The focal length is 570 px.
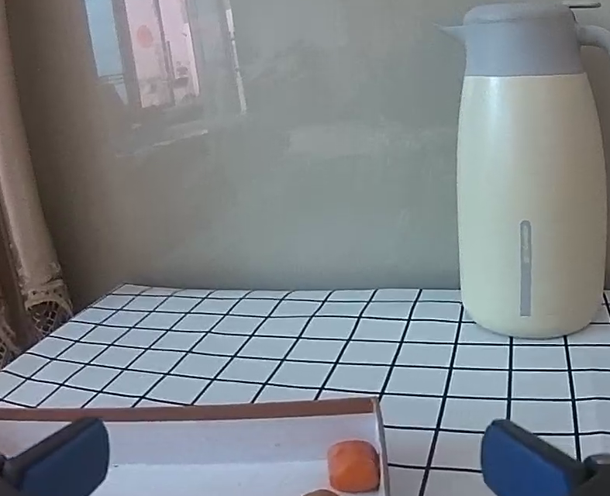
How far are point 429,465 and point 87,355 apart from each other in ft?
1.165

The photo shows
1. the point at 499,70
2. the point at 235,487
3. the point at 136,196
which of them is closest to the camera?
the point at 235,487

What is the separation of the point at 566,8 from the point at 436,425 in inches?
12.94

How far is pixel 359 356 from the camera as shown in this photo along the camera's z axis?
0.471 meters

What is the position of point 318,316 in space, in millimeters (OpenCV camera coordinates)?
(13, 66, 552)

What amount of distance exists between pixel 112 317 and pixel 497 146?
440mm

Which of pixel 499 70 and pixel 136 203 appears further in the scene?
pixel 136 203

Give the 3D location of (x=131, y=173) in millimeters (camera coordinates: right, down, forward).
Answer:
(-210, -92, 676)

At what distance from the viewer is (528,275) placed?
0.432 meters

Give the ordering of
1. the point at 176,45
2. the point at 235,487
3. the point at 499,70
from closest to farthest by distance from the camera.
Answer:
1. the point at 235,487
2. the point at 499,70
3. the point at 176,45

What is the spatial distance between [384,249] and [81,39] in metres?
0.443

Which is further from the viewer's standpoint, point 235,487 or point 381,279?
point 381,279

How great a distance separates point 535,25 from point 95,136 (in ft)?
1.707

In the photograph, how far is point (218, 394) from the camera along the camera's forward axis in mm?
441

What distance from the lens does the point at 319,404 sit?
13.12 inches

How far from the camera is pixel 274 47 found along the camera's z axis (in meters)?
0.574

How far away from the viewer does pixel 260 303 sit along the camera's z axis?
604 mm

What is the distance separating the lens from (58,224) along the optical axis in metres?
0.737

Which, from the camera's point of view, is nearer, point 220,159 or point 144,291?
point 220,159

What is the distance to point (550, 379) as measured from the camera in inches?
15.55

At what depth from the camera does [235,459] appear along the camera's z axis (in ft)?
1.131

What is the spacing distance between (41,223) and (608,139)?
0.663 meters

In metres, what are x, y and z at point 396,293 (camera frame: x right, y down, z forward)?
(0.093, 0.046, 0.583)
